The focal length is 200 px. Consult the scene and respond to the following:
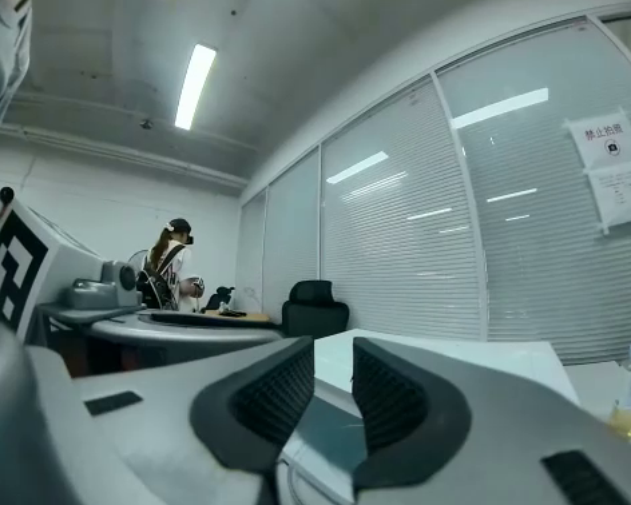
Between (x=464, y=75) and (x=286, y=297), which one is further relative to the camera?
(x=286, y=297)

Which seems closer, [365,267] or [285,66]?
[365,267]

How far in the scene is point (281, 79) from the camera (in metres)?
1.938

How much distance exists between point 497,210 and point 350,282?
896 millimetres

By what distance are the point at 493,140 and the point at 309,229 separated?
1.371 metres

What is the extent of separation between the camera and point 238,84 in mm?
1997

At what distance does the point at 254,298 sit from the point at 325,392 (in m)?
2.375

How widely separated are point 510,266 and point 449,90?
97.4 cm

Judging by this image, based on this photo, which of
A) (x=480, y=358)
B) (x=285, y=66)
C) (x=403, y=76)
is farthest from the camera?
(x=285, y=66)

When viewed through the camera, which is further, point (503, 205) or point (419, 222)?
point (419, 222)

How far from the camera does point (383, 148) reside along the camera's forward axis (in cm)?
112.2

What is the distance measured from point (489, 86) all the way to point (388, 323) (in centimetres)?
136.3

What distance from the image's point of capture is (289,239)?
190.7cm

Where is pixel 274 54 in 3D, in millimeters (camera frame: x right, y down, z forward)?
(-504, -2127, 1617)

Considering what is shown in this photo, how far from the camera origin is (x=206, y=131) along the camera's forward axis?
246.1 cm

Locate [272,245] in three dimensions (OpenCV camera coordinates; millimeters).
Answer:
(-472, -76, 2186)

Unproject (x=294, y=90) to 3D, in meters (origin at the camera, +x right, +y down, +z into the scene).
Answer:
(-0.306, -2.021, 2.095)

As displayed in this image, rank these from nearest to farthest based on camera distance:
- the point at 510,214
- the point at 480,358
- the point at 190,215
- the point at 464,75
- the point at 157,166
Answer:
the point at 480,358
the point at 510,214
the point at 464,75
the point at 157,166
the point at 190,215

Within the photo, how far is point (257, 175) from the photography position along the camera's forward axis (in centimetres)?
280.2

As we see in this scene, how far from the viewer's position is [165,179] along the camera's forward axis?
276.9 centimetres

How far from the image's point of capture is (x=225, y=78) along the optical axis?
74.08 inches

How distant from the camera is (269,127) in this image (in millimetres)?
2717

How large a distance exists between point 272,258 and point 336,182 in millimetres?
1108
